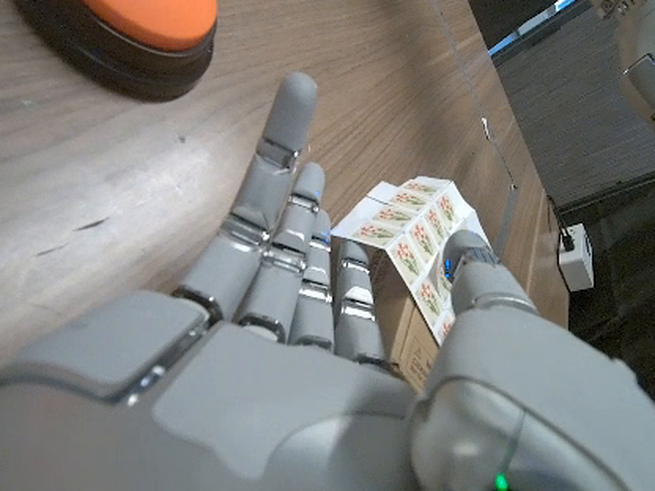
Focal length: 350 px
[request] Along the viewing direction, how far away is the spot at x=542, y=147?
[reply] approx. 167.9 centimetres
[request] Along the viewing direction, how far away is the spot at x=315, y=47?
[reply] approx. 30.2 centimetres
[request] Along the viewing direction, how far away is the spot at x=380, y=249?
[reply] approx. 18.1 centimetres
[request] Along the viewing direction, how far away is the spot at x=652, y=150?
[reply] approx. 144.4 centimetres
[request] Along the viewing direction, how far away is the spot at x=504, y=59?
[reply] approx. 166.4 centimetres
